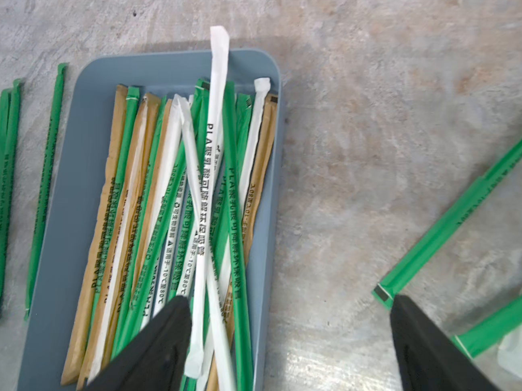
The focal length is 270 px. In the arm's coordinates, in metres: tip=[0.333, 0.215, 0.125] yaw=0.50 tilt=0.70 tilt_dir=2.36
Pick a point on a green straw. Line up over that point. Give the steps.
Green straw: pixel (405, 271)
Going straight down, the gripper lands at: (332, 262)
Offset right in the picture ≈ 0.050 m
Offset up in the picture ≈ -0.003 m
Picture right, in the arm's axes = (cos(yaw), sin(yaw)) = (cos(0.50), sin(0.50)) = (0.878, 0.479)
Picture up, in the arm's axes = (-sin(yaw), cos(yaw)) = (-0.479, 0.878)
Move = offset right × picture right + offset up × picture up = 0.050 × (0.878, 0.479) + (-0.003) × (-0.479, 0.878) = (0.045, 0.021) m
Goal = tip + move = (0.333, 0.215) + (0.045, 0.021) = (0.378, 0.236) m
Distance to move = √(0.045² + 0.021²) = 0.050 m
Already lined up (within 0.02 m)? 0.050 ≥ 0.02, so no
